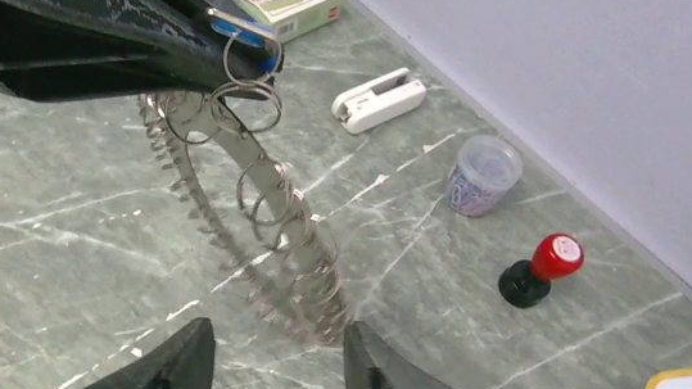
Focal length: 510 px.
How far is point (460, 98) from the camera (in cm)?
60.3
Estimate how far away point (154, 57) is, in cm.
13.9
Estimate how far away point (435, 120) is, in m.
0.559
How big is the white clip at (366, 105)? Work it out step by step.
Real span ≈ 10.2 cm
Edge pixels: (336, 119), (420, 82)
Apparent span = √((420 − 336)² + (119 − 82)²) = 92 px
